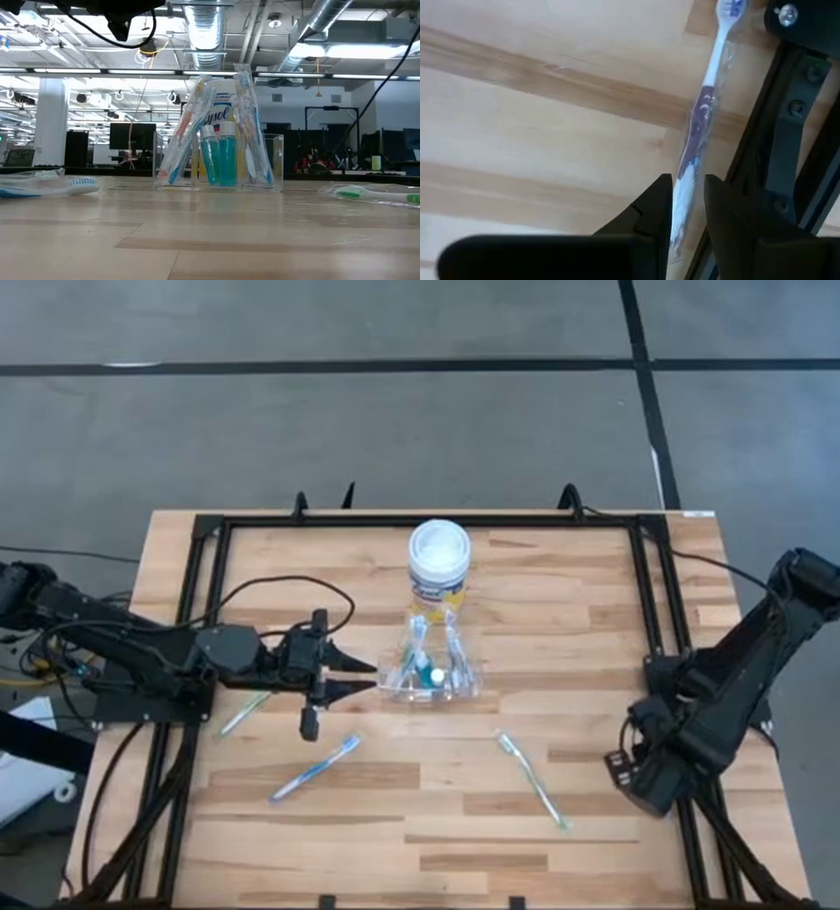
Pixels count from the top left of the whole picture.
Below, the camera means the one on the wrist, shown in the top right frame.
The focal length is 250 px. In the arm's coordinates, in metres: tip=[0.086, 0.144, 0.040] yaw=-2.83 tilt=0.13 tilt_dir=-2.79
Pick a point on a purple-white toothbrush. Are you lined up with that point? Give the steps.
Purple-white toothbrush: at (699, 124)
Spot straight below the gripper: (670, 141)
Gap right in the image ≈ 0.018 m
Gap up in the image ≈ 0.011 m
Image right, in the arm's axes = (cos(yaw), sin(yaw)) = (cos(-2.83), sin(-2.83)) = (-0.952, -0.307)
Image up, in the arm's axes = (-sin(yaw), cos(yaw)) = (0.307, -0.952)
Move = gap right × image right + gap up × image up = 0.018 × (-0.952, -0.307) + 0.011 × (0.307, -0.952) = (-0.014, -0.016) m
New position = tip + move = (0.086, 0.144) + (-0.014, -0.016) = (0.072, 0.128) m
Distance to move = √((-0.014)² + (-0.016)²) = 0.021 m
Lined up (within 0.02 m)? 0.021 ≥ 0.02, so no
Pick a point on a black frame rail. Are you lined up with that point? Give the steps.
Black frame rail: at (788, 148)
Spot straight below the gripper: (670, 141)
Gap right in the image ≈ 0.063 m
Gap up in the image ≈ 0.003 m
Image right, in the arm's axes = (cos(yaw), sin(yaw)) = (cos(-2.83), sin(-2.83)) = (-0.952, -0.307)
Image up, in the arm's axes = (-sin(yaw), cos(yaw)) = (0.307, -0.952)
Move = gap right × image right + gap up × image up = 0.063 × (-0.952, -0.307) + 0.003 × (0.307, -0.952) = (-0.059, -0.022) m
New position = tip + move = (0.086, 0.144) + (-0.059, -0.022) = (0.027, 0.122) m
Distance to move = √((-0.059)² + (-0.022)²) = 0.063 m
Lined up (within 0.02 m)? 0.063 ≥ 0.02, so no
